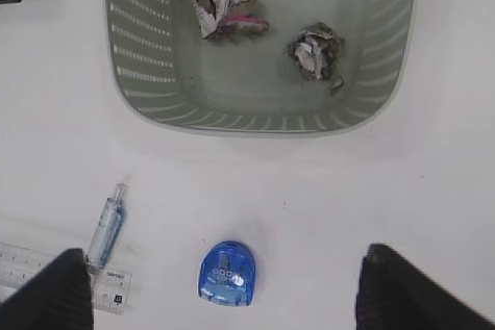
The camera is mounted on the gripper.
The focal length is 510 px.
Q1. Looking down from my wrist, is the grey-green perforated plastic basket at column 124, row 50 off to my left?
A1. Yes.

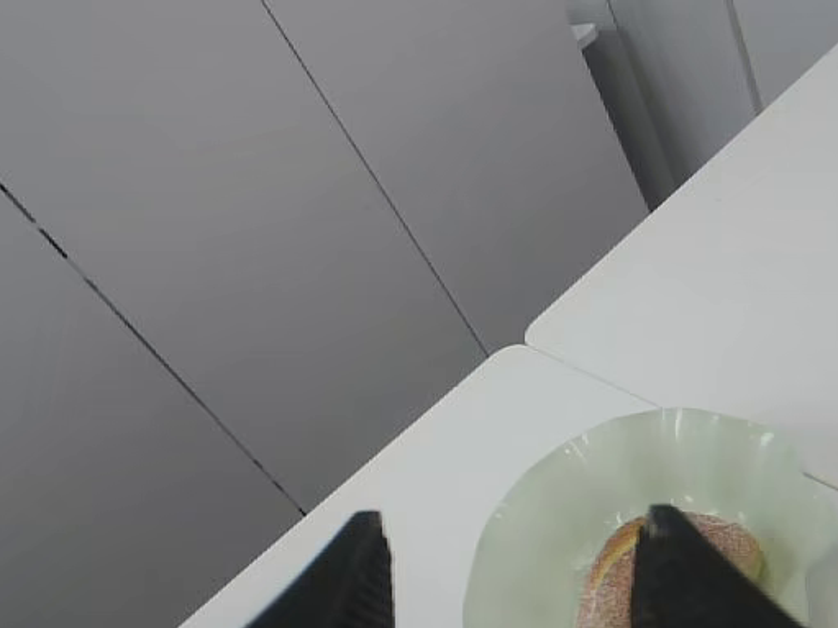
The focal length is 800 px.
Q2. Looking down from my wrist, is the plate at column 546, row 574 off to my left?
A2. No.

